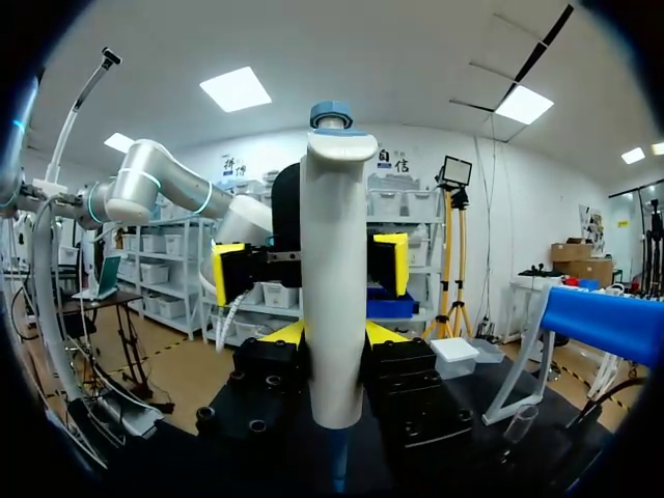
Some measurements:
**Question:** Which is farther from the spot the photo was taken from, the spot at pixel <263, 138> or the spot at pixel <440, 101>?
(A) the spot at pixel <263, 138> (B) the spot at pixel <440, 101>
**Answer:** A

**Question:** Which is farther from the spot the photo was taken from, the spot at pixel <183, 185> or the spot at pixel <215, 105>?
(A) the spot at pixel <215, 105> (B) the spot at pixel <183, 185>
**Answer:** A

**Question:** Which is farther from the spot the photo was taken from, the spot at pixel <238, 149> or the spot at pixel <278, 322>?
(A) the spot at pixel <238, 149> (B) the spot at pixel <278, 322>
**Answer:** A

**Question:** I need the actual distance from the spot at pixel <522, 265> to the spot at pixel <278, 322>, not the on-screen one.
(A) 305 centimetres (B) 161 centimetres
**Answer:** A

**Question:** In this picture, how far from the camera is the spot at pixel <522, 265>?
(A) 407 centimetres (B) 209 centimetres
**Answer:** B

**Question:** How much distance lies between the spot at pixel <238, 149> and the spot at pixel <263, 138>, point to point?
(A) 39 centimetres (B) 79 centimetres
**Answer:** A

